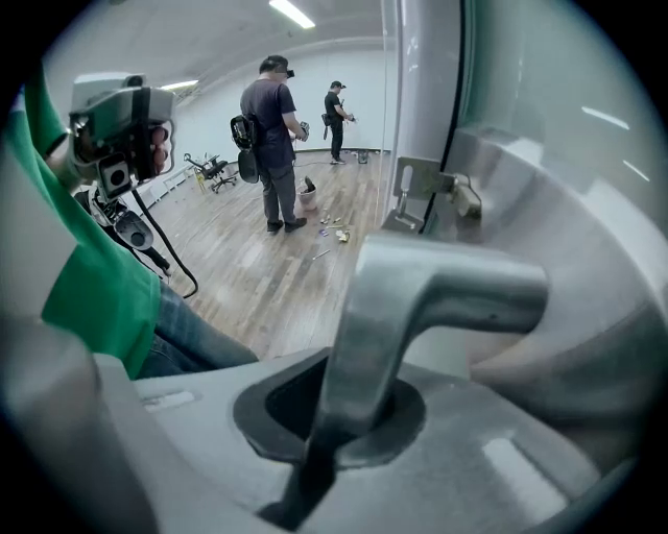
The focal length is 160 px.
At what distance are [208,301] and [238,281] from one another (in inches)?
13.23

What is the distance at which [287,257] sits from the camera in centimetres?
143.6

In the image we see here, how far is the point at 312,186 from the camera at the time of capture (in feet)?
5.694

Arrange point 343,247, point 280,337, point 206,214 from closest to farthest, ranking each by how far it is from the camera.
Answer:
point 280,337
point 343,247
point 206,214

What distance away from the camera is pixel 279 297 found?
3.847ft

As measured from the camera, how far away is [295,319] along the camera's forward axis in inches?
41.65

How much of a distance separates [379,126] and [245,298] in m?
4.094

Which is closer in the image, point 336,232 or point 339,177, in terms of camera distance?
point 336,232

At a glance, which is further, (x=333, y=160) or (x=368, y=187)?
(x=333, y=160)

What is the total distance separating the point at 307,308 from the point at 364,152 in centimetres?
361.3

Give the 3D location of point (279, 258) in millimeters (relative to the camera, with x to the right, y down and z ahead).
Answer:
(-517, -86, 1439)

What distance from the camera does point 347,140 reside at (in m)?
3.116

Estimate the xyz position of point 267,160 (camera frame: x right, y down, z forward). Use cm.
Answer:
(-56.2, -90.7, 113.0)

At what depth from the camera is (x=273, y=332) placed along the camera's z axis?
1008 mm

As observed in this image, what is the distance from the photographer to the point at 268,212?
5.113 ft

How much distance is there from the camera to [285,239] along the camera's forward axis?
1595 millimetres

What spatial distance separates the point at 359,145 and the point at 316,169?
53.33 inches

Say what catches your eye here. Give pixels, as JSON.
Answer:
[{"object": "door handle", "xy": [439, 296]}]
